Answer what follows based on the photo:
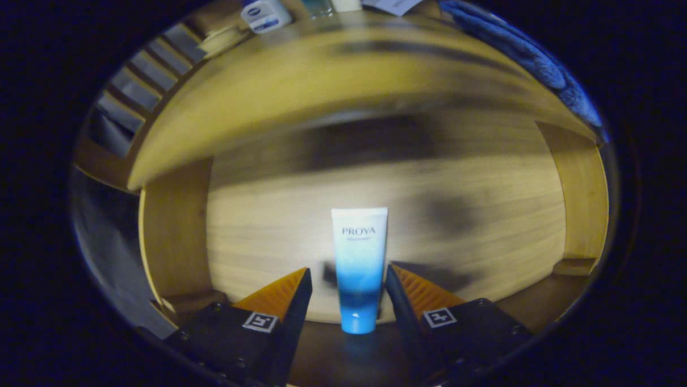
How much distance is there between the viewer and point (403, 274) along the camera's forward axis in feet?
0.380

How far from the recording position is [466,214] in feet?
0.494

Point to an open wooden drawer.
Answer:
(174, 238)

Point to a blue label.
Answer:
(265, 13)

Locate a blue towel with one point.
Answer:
(526, 51)

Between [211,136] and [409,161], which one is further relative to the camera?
[409,161]

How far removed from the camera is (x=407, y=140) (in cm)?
18.1

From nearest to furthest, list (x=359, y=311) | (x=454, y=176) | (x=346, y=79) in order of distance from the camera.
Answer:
1. (x=346, y=79)
2. (x=359, y=311)
3. (x=454, y=176)

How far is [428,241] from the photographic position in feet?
0.497

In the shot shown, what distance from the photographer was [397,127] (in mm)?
187

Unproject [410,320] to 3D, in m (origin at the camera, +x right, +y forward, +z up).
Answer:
(0.032, 0.065, -0.070)

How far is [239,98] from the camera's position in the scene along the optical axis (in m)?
0.075

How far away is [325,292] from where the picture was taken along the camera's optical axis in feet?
0.514

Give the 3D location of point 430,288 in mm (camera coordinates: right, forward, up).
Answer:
(53, 91, -67)

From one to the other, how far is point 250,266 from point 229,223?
0.215 feet

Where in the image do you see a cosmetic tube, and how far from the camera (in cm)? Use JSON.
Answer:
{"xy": [359, 270], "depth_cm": 13.0}

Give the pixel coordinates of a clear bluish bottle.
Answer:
[314, 1]

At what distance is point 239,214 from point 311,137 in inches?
5.22

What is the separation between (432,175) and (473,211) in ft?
0.197

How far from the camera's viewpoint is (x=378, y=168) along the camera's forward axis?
17.9 centimetres

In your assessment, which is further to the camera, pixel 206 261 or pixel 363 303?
pixel 206 261

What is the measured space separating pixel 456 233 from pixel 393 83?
0.507 feet
